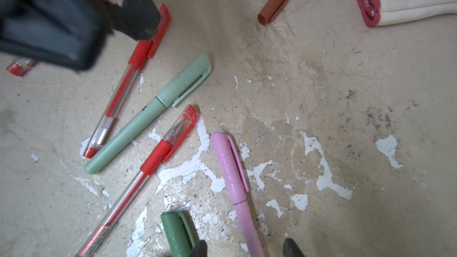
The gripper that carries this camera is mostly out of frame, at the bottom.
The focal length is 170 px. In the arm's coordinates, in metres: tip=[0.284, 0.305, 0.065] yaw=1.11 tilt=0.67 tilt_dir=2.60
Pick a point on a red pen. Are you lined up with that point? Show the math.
Red pen: pixel (181, 127)
Where the gripper would land, going straight down: (240, 230)
Gap right in the image ≈ -0.053 m
Gap up in the image ≈ 0.079 m
Image right, in the arm's axes = (cos(yaw), sin(yaw)) = (cos(1.11), sin(1.11)) = (0.445, 0.896)
Image up, in the arm's axes = (-sin(yaw), cos(yaw)) = (-0.896, 0.445)
Move = gap right × image right + gap up × image up = -0.053 × (0.445, 0.896) + 0.079 × (-0.896, 0.445) = (-0.094, -0.012) m
Target = tip + move = (0.284, 0.305) + (-0.094, -0.012) = (0.190, 0.293) m
Length of the move = √((-0.094)² + (-0.012)²) = 0.095 m
Lined up (within 0.02 m)? 0.095 ≥ 0.02, so no
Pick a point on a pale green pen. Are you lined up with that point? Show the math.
Pale green pen: pixel (193, 74)
Where the gripper would land, going straight down: (240, 230)
Gap right in the image ≈ -0.043 m
Gap up in the image ≈ 0.124 m
Image right, in the arm's axes = (cos(yaw), sin(yaw)) = (cos(1.11), sin(1.11)) = (0.445, 0.896)
Image up, in the arm's axes = (-sin(yaw), cos(yaw)) = (-0.896, 0.445)
Move = gap right × image right + gap up × image up = -0.043 × (0.445, 0.896) + 0.124 × (-0.896, 0.445) = (-0.130, 0.017) m
Target = tip + move = (0.284, 0.305) + (-0.130, 0.017) = (0.154, 0.322) m
Length of the move = √((-0.130)² + 0.017²) = 0.131 m
Lined up (within 0.02 m)? 0.131 ≥ 0.02, so no
